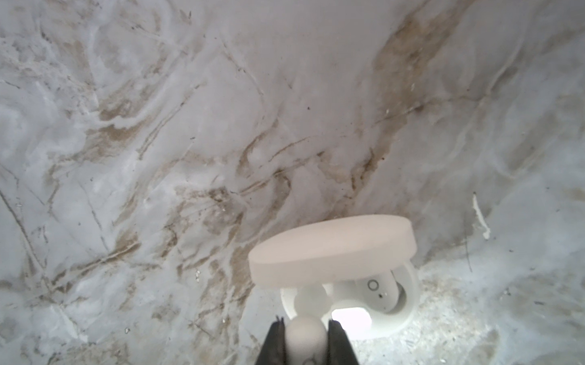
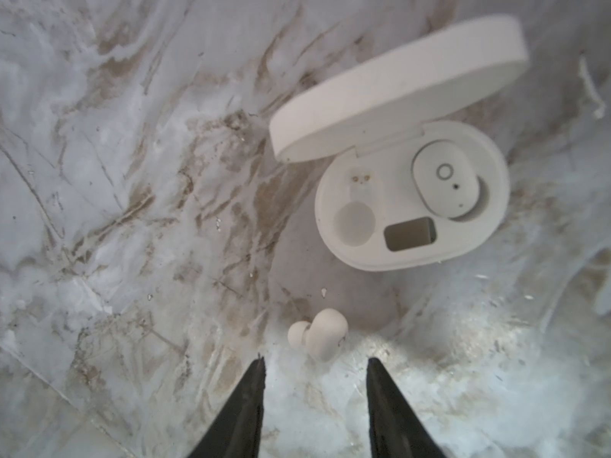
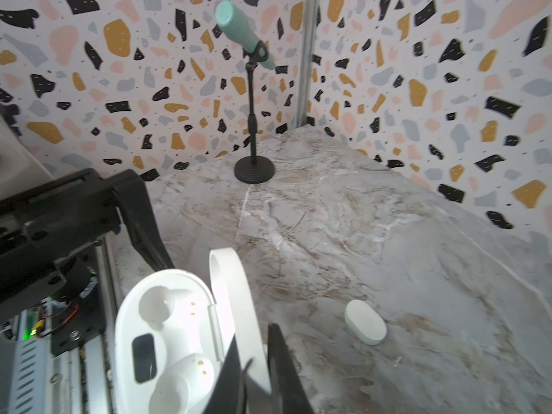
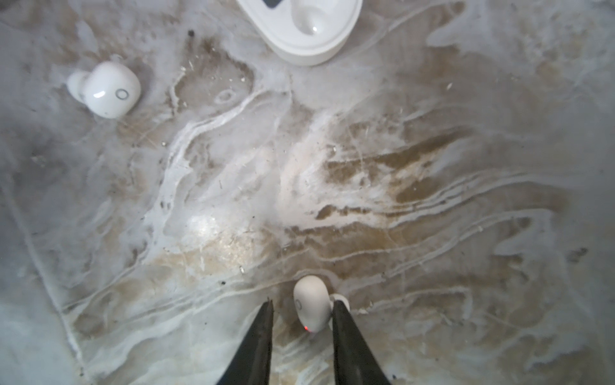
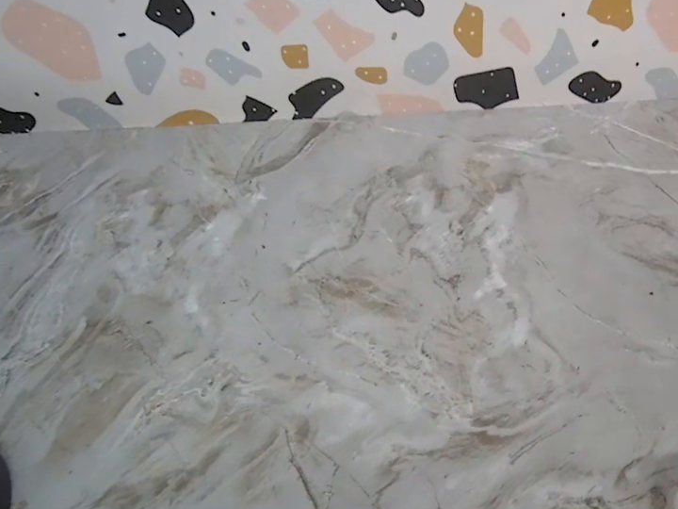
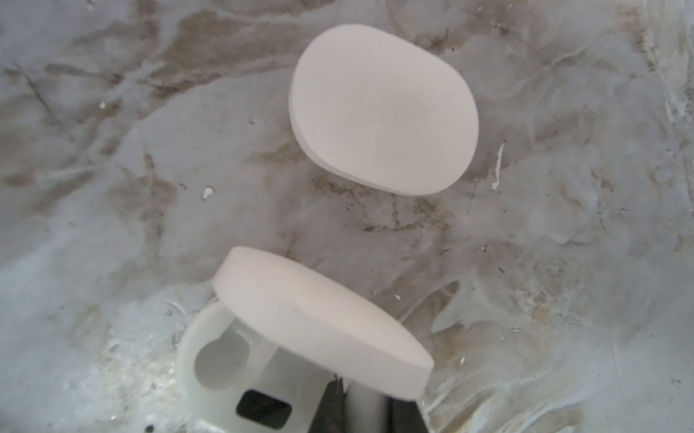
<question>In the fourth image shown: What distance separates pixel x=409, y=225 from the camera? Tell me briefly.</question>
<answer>Somewhere near 10.0 cm.</answer>
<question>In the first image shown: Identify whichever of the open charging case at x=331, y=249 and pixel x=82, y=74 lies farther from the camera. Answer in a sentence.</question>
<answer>Pixel x=82, y=74 is the more distant one.</answer>
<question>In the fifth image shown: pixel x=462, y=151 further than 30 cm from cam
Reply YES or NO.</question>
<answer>YES</answer>
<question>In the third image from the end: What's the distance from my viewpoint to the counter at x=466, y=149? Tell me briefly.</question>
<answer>9.7 cm.</answer>
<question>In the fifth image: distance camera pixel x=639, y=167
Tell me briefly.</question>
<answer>About 49.1 cm from the camera.</answer>
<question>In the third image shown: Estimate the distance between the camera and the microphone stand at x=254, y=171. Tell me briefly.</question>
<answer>About 62.9 cm from the camera.</answer>
